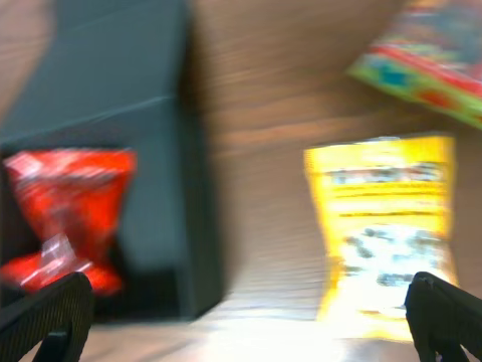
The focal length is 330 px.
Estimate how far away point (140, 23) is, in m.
0.377
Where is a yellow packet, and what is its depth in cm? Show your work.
Location: (381, 179)
Edge pixels: (378, 137), (394, 339)
Span in the image = √((394 - 378)² + (339 - 137)²) = 203 px
Actual span ≈ 16.7 cm
Distance from the camera = focal length × actual span / span in the image = 330 × 16.7 / 203 = 27.1 cm
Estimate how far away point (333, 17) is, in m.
0.325
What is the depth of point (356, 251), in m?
0.262
